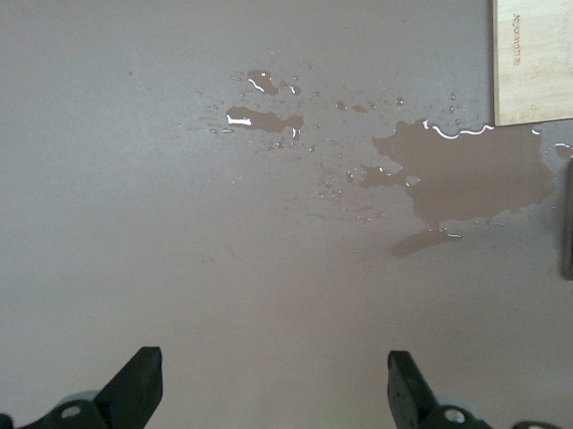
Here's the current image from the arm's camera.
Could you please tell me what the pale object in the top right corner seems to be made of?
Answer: It seems to be made of light-coloured wood.
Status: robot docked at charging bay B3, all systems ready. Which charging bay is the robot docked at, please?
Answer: Bay B3.
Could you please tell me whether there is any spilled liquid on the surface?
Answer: Yes, there is.
Where along the depth axis is the table at [274, 371], counting from the camera in centimetres? Just the number.
Answer: 66.7
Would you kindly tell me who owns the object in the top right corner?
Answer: The photo can't show that.
